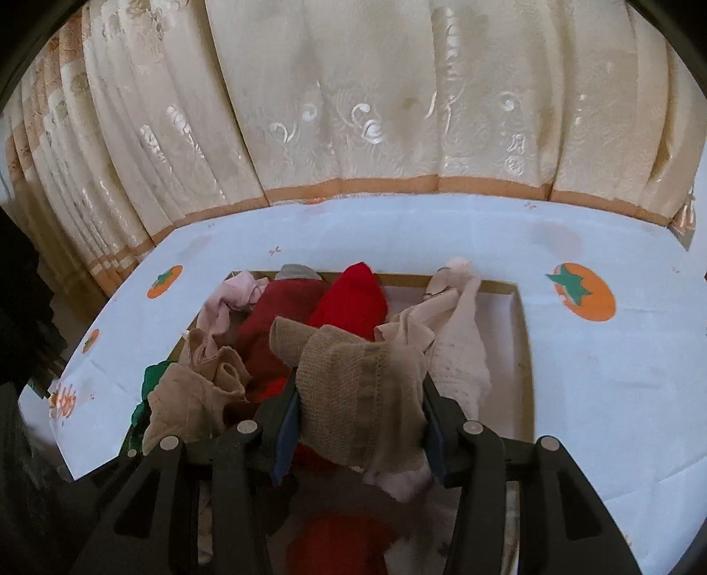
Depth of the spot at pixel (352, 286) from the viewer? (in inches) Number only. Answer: 8.1
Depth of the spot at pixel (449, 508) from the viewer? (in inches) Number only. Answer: 3.6
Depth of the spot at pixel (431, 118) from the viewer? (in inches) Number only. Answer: 12.2
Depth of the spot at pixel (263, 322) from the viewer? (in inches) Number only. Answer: 7.8
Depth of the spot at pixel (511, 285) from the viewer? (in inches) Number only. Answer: 8.0
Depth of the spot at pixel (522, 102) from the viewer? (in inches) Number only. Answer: 9.3
